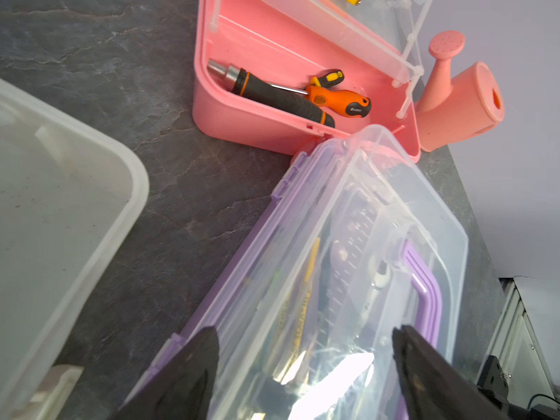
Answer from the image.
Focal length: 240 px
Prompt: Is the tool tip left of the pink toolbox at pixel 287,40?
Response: no

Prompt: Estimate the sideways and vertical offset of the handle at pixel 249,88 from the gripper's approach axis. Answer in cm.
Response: Move the gripper 5.3 cm left and 8.1 cm up.

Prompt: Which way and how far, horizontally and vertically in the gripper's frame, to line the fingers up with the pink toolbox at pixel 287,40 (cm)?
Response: Move 1.8 cm left and 13.0 cm up.

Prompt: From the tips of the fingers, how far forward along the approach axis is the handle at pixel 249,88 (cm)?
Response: The handle at pixel 249,88 is 20.4 cm ahead.

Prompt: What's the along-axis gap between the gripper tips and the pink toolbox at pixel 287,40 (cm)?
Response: 28.7 cm or so.

